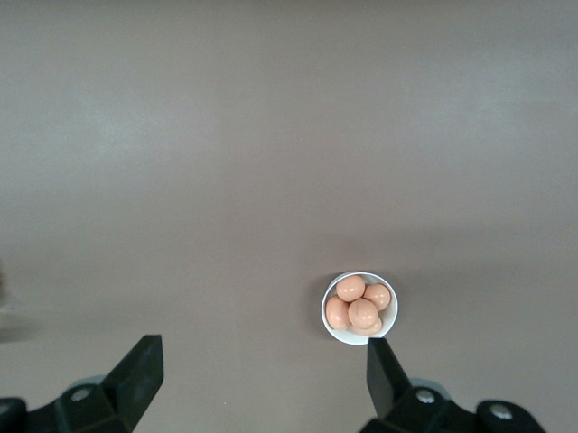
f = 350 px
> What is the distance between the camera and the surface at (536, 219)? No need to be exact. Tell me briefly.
It's about 57 centimetres away.
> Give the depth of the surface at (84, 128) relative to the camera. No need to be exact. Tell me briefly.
I'd estimate 53 centimetres.
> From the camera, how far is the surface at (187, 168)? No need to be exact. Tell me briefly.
That's 55 centimetres.
